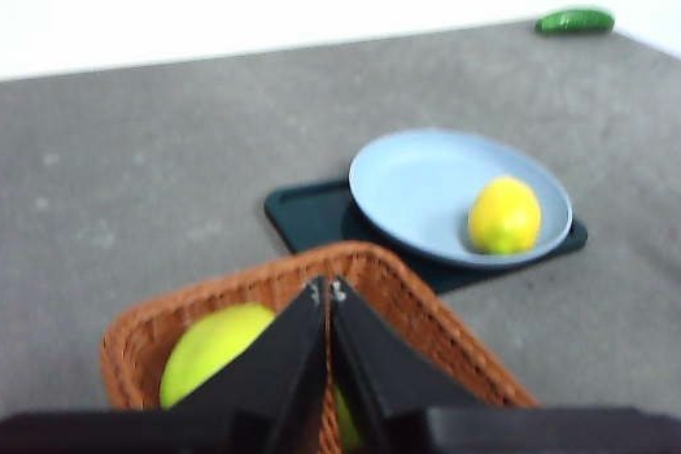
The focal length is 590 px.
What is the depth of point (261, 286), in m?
0.38
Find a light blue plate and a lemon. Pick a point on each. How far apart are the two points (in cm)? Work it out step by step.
Light blue plate: pixel (417, 179), depth ≈ 60.4 cm
Lemon: pixel (506, 215), depth ≈ 48.0 cm
Gap across the image ≈ 6.1 cm
Depth gap = 60.4 - 48.0 = 12.4 cm
Straight-line distance = √(gap across the image² + depth gap²) = √(6.1² + 12.4²) = 13.8 cm
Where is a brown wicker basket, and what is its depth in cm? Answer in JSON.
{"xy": [138, 344], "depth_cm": 33.3}
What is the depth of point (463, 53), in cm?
91.9
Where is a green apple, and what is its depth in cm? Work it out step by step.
Pixel: (215, 339)
Edge pixels: (161, 382), (259, 305)
Apparent size = √((259 - 161)² + (382 - 305)²) = 125 px
Physical size ≈ 6.4 cm
Depth = focal length · physical size / apparent size = 590 · 6.4 / 125 = 30.2 cm
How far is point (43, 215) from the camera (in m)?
0.50
